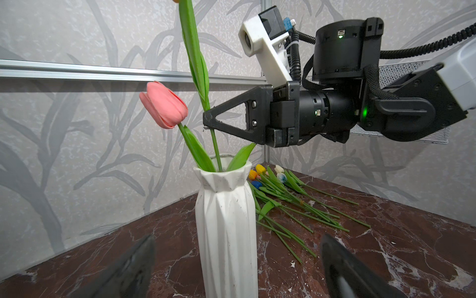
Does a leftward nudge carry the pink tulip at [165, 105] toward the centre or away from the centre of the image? away from the centre
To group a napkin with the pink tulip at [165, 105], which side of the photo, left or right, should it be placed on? left
